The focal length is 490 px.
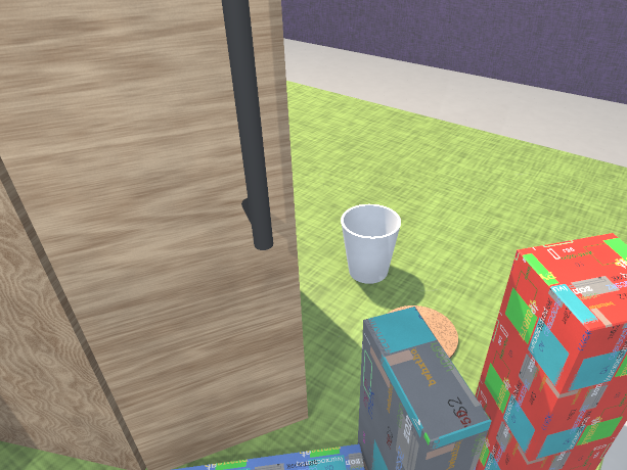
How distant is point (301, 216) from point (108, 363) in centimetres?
42.7

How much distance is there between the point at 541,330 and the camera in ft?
0.910

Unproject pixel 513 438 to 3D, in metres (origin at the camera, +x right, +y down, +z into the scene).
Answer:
(0.138, 0.141, 0.327)

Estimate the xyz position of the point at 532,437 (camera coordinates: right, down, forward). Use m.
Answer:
(0.140, 0.130, 0.303)

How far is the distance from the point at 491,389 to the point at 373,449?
0.100 m

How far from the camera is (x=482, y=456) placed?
1.250 ft

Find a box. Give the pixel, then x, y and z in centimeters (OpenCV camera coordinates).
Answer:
(569, 367), at (13.9, 7.2, 25.7)

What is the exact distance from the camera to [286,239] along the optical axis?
1.072 ft

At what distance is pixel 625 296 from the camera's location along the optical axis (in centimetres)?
25.5

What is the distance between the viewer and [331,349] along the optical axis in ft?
1.707

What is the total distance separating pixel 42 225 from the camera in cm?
26.4

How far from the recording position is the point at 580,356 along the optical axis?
0.818ft

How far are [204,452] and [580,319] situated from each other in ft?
1.066

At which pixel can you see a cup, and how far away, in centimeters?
(365,249), 56.2 centimeters

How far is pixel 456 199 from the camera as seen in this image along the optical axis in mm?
750
